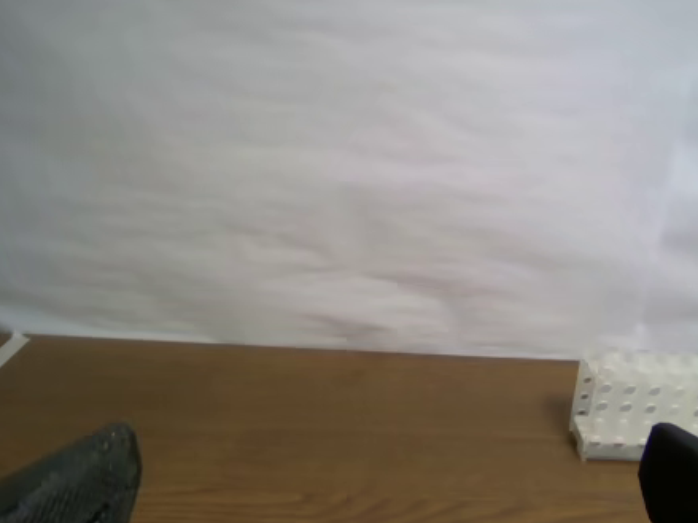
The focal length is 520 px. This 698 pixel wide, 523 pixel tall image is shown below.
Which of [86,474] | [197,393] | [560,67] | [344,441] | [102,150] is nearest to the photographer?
[86,474]

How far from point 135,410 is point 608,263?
1.864 ft

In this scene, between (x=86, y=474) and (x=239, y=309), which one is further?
(x=239, y=309)

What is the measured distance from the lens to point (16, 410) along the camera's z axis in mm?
565

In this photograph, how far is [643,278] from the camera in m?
0.610

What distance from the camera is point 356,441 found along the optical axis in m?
0.508

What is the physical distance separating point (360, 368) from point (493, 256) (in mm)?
216

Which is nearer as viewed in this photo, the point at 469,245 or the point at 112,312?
the point at 469,245

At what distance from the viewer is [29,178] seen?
0.658 meters

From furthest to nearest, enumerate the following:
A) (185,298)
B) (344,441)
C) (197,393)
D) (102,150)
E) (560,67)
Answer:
(185,298), (102,150), (197,393), (560,67), (344,441)

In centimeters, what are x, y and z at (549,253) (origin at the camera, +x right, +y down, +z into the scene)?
(24.6, -1.0, 61.4)

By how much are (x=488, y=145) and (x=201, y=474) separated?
0.450 meters

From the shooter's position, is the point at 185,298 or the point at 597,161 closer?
the point at 597,161

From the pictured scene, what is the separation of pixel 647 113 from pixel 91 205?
667 millimetres

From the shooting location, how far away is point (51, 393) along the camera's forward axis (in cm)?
59.5

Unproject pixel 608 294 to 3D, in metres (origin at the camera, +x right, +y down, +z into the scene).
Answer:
(0.326, 0.042, 0.622)

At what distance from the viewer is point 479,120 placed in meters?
0.571

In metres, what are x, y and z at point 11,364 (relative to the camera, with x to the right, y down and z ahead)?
(-0.410, 0.127, 0.658)

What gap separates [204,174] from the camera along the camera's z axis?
0.629m

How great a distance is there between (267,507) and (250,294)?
0.302 m

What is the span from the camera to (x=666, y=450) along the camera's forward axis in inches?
3.34

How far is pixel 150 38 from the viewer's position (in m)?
0.584

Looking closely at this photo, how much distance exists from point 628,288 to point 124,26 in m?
0.663
